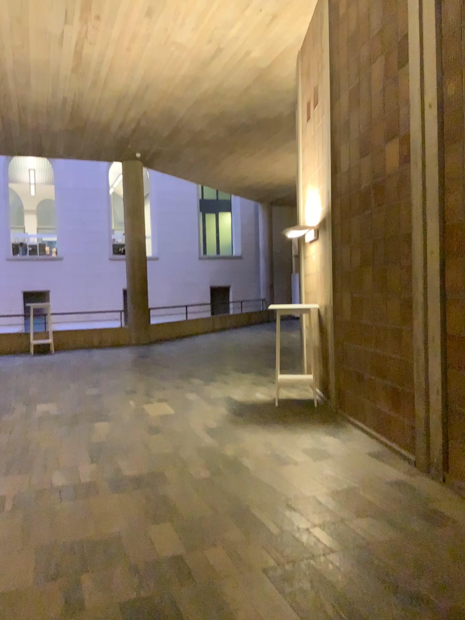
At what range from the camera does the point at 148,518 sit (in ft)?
10.3

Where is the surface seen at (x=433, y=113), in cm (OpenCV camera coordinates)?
(138, -130, 354)

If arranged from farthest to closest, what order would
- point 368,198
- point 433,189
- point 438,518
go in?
point 368,198 → point 433,189 → point 438,518

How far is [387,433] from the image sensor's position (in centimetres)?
445

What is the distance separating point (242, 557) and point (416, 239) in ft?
8.12

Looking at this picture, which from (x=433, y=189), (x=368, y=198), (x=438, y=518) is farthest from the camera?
(x=368, y=198)

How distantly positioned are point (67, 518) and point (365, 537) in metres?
1.77

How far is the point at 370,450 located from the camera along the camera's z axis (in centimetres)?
431

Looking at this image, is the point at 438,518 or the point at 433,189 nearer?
the point at 438,518

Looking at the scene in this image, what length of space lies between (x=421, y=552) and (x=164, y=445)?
7.94 feet

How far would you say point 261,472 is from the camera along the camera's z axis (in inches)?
152

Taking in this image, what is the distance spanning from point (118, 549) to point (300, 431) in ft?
8.06

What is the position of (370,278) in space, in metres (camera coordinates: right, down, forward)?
(1.28, -0.23, 4.75)

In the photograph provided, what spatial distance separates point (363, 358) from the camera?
4.95 meters

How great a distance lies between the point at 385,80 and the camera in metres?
4.21

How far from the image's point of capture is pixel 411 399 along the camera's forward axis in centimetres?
397

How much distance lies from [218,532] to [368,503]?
1.01 metres

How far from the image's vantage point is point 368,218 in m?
4.73

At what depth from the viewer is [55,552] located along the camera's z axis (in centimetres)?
277

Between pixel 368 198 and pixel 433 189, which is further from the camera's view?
pixel 368 198

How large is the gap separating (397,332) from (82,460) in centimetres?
277

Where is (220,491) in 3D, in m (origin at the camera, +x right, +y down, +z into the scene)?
(-0.08, 1.28, 3.52)
